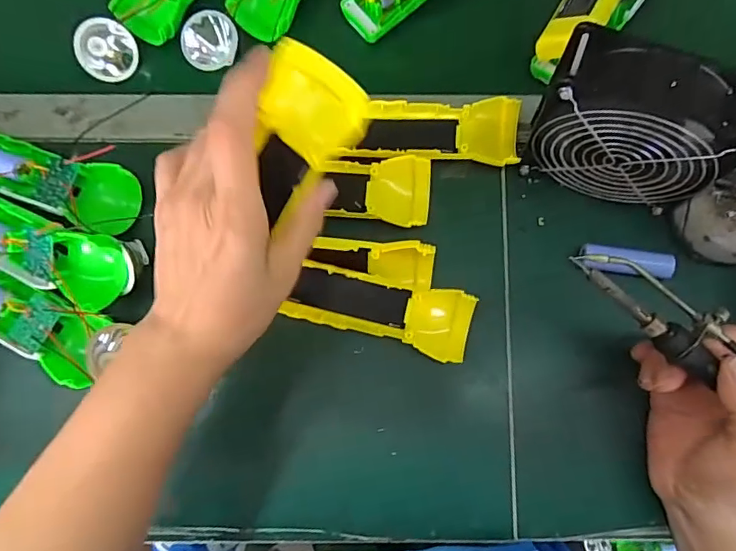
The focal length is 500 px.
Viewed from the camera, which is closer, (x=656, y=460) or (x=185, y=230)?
(x=185, y=230)

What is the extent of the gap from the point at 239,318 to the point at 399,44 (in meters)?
0.349

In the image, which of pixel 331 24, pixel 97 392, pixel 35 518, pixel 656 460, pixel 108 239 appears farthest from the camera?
pixel 331 24

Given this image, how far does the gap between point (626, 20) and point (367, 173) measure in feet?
0.813

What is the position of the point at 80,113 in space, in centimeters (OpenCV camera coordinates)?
(-22.7, -12.8, 42.9)

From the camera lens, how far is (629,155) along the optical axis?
308mm

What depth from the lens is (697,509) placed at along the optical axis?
27.7cm

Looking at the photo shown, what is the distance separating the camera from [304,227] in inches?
11.04

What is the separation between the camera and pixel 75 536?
0.239 meters

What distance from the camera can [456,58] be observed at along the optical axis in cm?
49.9

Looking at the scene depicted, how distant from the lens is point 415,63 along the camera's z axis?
0.503 meters

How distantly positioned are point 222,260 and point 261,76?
9.0 cm

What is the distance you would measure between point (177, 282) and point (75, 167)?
7.13 inches

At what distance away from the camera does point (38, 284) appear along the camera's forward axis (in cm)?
36.4

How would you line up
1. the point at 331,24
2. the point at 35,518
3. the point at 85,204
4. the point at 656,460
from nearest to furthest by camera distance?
the point at 35,518, the point at 656,460, the point at 85,204, the point at 331,24

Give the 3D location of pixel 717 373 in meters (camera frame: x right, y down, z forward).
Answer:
(0.198, 0.055, 0.259)

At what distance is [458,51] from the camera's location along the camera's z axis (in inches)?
19.56

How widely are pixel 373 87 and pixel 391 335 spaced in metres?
0.278

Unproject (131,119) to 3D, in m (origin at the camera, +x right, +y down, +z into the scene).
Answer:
(-0.187, -0.124, 0.426)

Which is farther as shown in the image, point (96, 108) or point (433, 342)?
point (96, 108)

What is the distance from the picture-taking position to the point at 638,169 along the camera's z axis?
0.314 meters

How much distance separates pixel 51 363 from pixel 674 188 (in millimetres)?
440
